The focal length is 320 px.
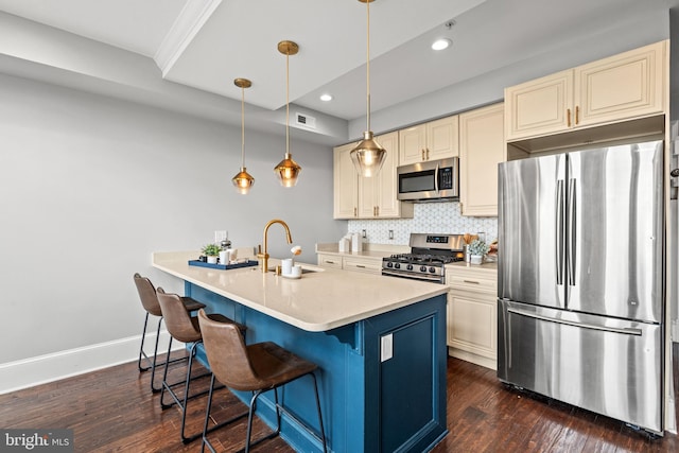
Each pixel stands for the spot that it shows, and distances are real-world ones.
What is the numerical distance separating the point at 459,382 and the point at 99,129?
3868 millimetres

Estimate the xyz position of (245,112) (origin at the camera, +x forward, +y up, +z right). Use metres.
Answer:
(3.46, 1.23, -1.02)

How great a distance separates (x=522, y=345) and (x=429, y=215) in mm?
1927

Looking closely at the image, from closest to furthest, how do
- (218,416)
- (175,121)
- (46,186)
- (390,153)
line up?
(218,416) < (46,186) < (175,121) < (390,153)

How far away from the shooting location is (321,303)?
1552mm

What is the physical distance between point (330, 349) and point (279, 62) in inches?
84.7

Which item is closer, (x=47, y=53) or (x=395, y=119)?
(x=47, y=53)

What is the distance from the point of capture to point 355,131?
438cm

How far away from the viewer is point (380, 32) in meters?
2.09

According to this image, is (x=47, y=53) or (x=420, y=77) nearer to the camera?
(x=47, y=53)

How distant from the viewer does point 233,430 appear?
79.6 inches

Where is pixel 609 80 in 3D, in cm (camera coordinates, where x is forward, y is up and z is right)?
(219, 100, 185)

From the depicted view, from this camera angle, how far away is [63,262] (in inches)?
108

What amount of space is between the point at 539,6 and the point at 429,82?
121cm

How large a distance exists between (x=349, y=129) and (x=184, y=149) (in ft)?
7.08

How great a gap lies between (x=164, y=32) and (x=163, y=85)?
542 millimetres

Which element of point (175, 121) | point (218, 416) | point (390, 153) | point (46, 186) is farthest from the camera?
point (390, 153)

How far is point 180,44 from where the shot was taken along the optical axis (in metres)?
2.39

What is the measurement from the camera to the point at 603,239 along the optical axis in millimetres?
2076

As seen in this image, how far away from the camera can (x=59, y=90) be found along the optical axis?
2719 millimetres

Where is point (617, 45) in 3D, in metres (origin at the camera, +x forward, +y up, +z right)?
(2.27, 1.29, 1.98)

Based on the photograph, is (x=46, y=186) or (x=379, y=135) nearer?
(x=46, y=186)

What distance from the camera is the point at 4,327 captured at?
252cm
